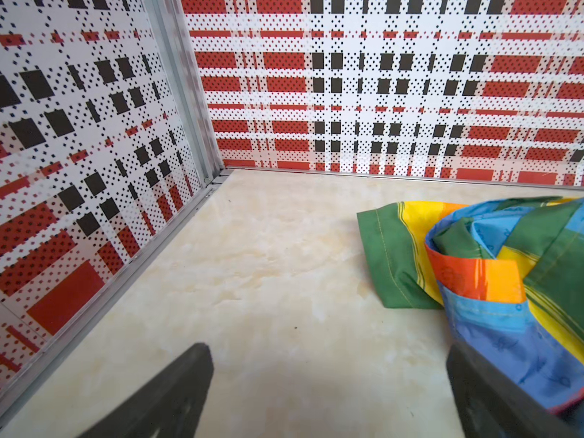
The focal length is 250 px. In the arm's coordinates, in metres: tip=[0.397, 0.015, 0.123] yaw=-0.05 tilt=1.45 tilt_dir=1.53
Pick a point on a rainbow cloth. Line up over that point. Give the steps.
Rainbow cloth: pixel (549, 277)
Spot straight below the gripper: below the image
Error right in the image ~ 0.161 m
Error up in the image ~ 0.074 m
Image right, in the arm's axes = (cos(yaw), sin(yaw)) = (cos(-0.05), sin(-0.05)) = (0.999, -0.050)
Image up, in the arm's axes = (-sin(yaw), cos(yaw)) = (0.050, 0.999)
Move = error right * image right + error up * image up = 0.161 * (0.999, -0.050) + 0.074 * (0.050, 0.999) = (0.165, 0.066) m
Goal = tip + move = (0.397, 0.015) + (0.165, 0.066) = (0.562, 0.081) m
Length of the move = sqrt(0.165**2 + 0.066**2) = 0.178 m
Already lined up (within 0.02 m)? 0.178 >= 0.02, so no
